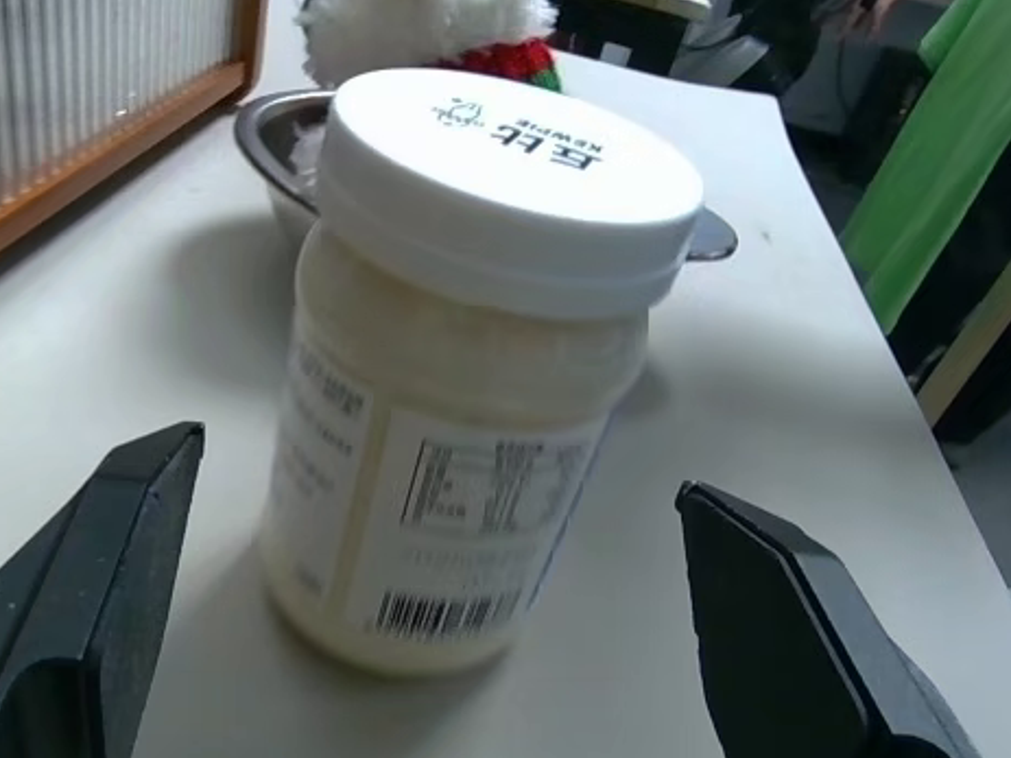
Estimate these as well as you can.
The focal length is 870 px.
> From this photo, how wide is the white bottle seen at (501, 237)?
roughly 0.055 m
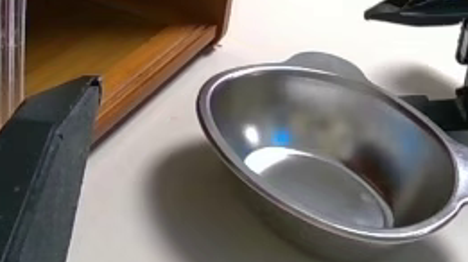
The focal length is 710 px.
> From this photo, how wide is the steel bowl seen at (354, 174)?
roughly 0.133 m
